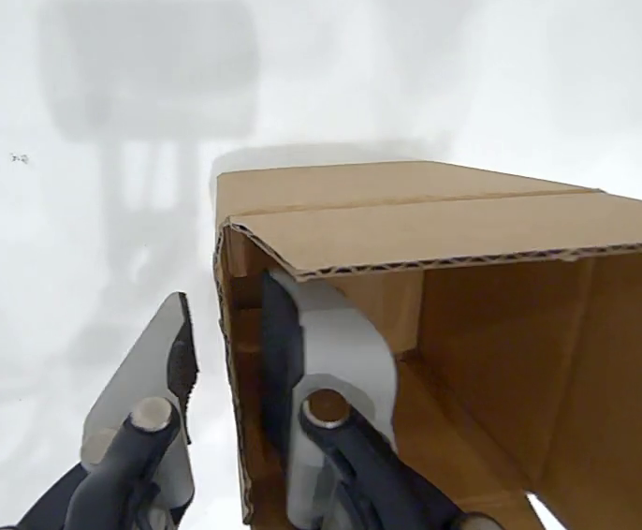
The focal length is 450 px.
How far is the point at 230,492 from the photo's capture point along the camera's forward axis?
211 millimetres

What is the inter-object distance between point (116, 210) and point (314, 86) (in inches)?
3.41

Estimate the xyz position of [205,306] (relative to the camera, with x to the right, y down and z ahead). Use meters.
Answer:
(-0.049, 0.017, 0.184)

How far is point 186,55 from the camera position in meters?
0.156

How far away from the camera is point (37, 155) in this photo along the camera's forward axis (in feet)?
0.509

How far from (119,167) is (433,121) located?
0.393 ft

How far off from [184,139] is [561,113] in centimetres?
14.8

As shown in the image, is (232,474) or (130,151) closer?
(130,151)

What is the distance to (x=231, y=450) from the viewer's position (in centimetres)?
20.4

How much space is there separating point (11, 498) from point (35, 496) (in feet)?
0.037

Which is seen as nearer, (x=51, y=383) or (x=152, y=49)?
(x=152, y=49)

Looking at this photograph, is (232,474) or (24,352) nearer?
(24,352)

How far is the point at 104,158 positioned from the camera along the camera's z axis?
0.525 ft

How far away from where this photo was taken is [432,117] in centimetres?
18.0

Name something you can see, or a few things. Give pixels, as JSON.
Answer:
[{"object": "carton", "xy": [627, 351]}]

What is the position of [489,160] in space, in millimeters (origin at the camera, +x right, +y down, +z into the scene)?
(67, -42, 189)

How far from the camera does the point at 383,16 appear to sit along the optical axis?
6.53 inches

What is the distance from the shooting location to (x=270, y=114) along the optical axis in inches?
6.59
